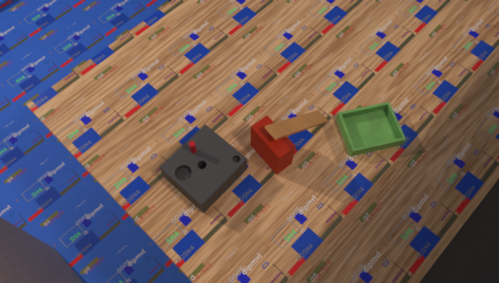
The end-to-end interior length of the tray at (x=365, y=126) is 13cm.
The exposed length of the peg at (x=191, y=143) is 4cm.
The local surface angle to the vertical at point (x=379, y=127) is 90°.
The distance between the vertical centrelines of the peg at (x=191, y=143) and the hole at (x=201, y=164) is 4cm.
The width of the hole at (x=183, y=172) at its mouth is 4cm.
